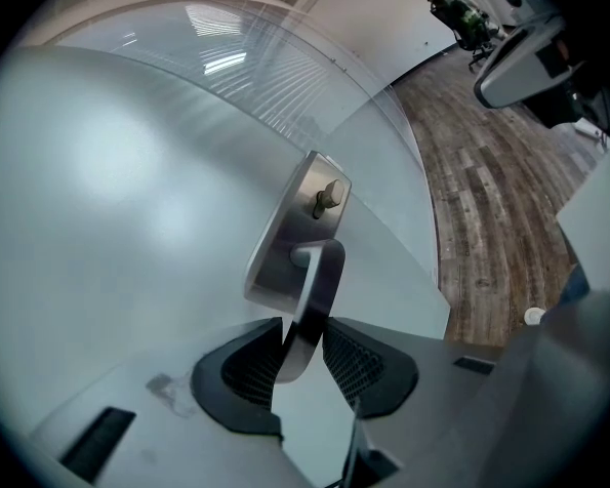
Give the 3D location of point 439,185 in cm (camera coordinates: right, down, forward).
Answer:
(109.5, -47.7, 98.7)

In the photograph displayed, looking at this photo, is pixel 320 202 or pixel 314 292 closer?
pixel 314 292

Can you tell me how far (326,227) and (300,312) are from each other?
84 mm

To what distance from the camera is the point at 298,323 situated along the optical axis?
94 millimetres

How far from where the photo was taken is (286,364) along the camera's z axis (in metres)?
0.086

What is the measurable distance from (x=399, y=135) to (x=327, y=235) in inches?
54.06

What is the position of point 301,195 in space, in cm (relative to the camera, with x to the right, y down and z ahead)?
(-0.3, -4.7, 14.4)

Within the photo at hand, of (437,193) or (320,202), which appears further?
(437,193)

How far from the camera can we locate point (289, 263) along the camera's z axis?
5.30 inches

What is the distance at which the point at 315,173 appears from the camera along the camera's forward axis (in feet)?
0.496

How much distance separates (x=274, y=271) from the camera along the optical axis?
0.428 ft

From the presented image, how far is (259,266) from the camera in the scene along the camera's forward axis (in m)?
0.127

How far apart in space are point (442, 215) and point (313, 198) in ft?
4.060

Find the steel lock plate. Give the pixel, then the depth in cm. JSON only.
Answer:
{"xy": [299, 222], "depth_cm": 14.1}

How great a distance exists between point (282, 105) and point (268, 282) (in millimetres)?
431

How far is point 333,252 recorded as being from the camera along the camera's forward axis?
104mm

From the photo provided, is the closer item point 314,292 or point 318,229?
point 314,292

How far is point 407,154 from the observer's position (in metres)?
0.944
